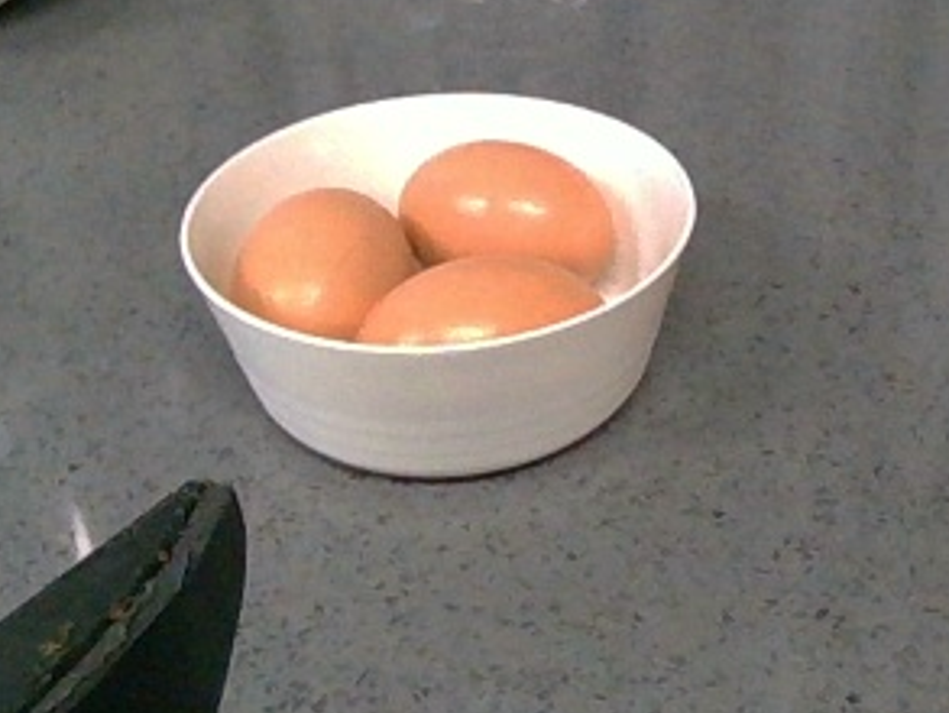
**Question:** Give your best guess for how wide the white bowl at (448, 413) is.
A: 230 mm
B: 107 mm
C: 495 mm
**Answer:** B

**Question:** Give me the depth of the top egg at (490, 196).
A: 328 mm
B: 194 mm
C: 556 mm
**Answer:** A

